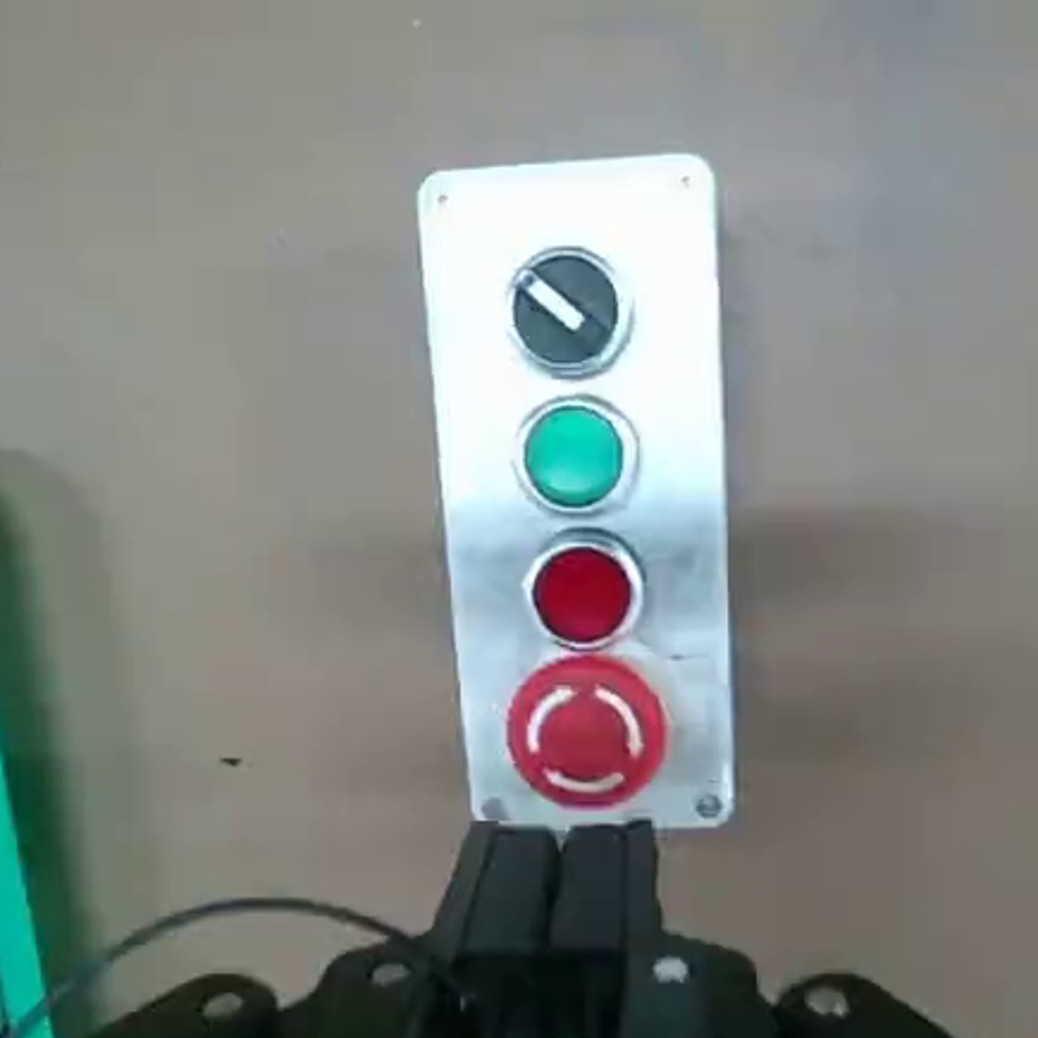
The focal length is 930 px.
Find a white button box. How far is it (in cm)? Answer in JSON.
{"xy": [578, 478], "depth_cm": 21.8}
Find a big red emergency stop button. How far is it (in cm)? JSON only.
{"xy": [585, 733], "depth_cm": 22.0}
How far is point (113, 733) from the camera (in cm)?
32.6
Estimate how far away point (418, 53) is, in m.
0.273
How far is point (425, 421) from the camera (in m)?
0.295
